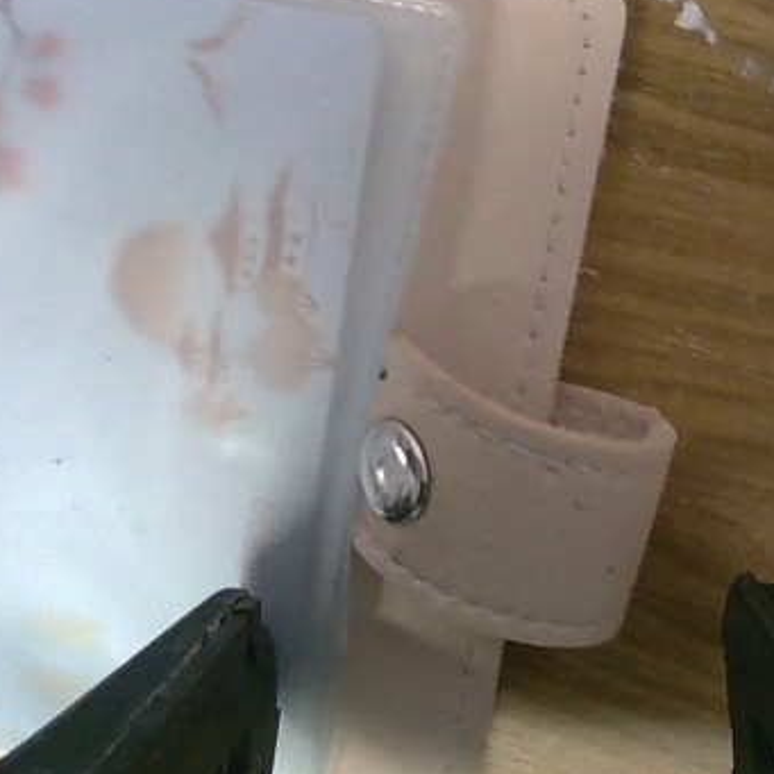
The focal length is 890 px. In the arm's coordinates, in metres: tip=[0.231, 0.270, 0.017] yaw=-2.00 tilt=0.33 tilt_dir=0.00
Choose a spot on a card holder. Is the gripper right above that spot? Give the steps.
Card holder: pixel (520, 545)
Where the gripper would land: (505, 620)
Gap right in the image: about 0.003 m
Gap up in the image: about 0.015 m
Image right, in the arm's axes = (cos(yaw), sin(yaw)) = (cos(-2.00), sin(-2.00)) = (-0.416, -0.909)
Image up, in the arm's axes = (-sin(yaw), cos(yaw)) = (0.909, -0.416)
Move = gap right * image right + gap up * image up = 0.003 * (-0.416, -0.909) + 0.015 * (0.909, -0.416) = (0.012, -0.009) m
Goal = tip + move = (0.231, 0.270) + (0.012, -0.009) = (0.243, 0.261) m
Length of the move = sqrt(0.012^2 + (-0.009)^2) = 0.015 m
Lined up (within 0.02 m)? 0.015 < 0.02, so yes
